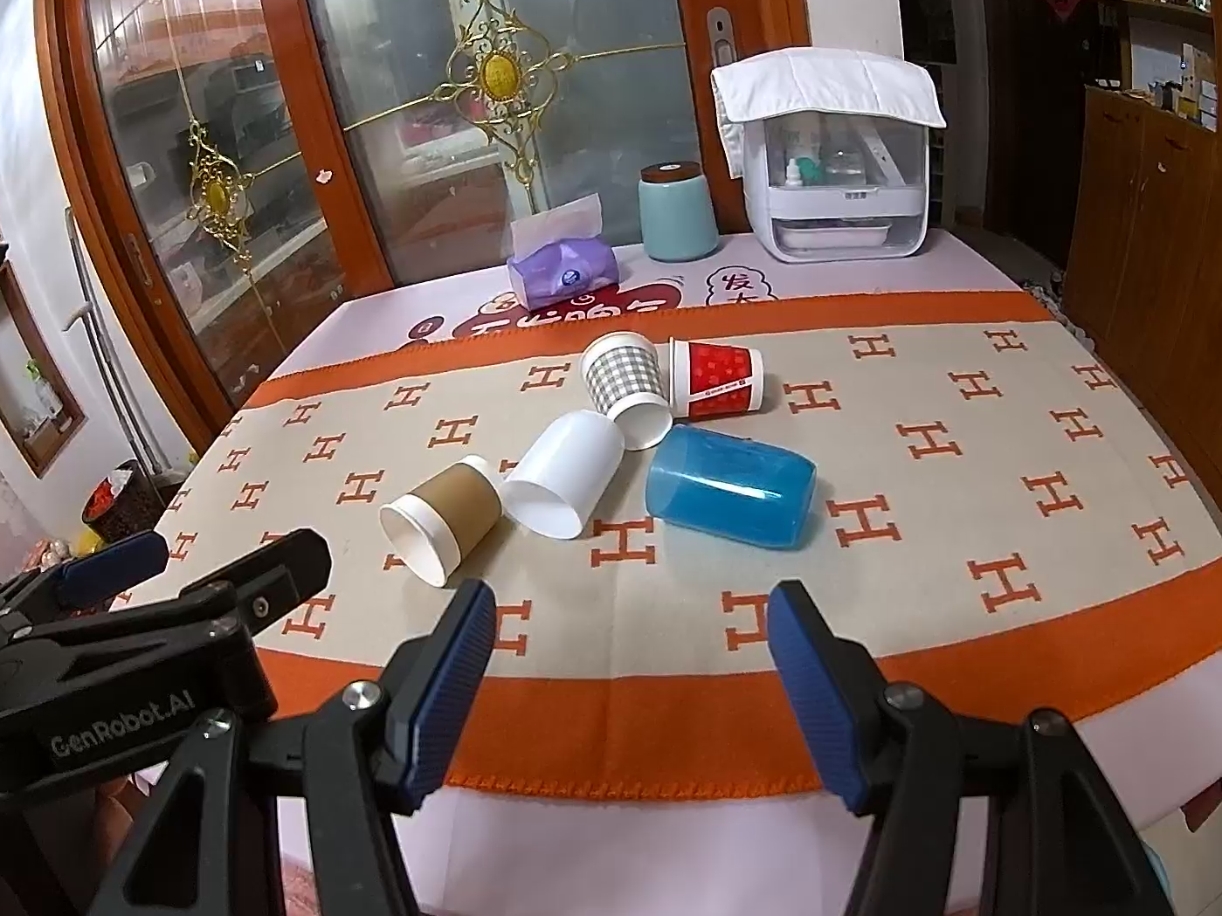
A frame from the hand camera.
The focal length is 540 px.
> Tell me which is smaller in real life, the teal canister or the brown paper cup at pixel 437,524.
a: the teal canister
b: the brown paper cup
b
> Which way along the image's horizontal axis does the teal canister need to go to meet the brown paper cup at pixel 437,524? Choose left or right.
a: left
b: right
a
> Choose right or left: which side of the brown paper cup at pixel 437,524 is the blue translucent cup at pixel 718,484 on in the image?
a: left
b: right
b
> The teal canister is staying where it is; to get the white cup at pixel 553,492 there, must it go farther from the camera or closer to it?
a: farther
b: closer
a
> Against the brown paper cup at pixel 437,524, is the teal canister farther from or nearer to the camera? Choose farther or closer.
a: closer
b: farther
b
> would the purple tissue pack travel farther from the camera or closer to it on its way to the blue translucent cup at pixel 718,484?
a: farther
b: closer
b
